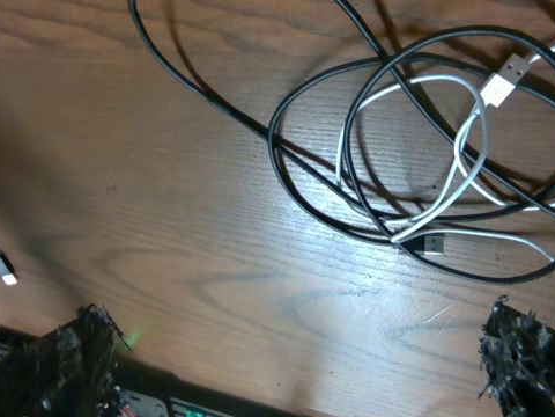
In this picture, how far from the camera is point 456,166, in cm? Its depth is about 23.3 centimetres.
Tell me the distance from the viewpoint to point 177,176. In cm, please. Its depth is about 31.5 centimetres.
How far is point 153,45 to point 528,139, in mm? roughly 245 millimetres
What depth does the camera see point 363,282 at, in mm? 306 millimetres or so.
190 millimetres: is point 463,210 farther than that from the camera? yes
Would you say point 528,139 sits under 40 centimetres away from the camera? yes
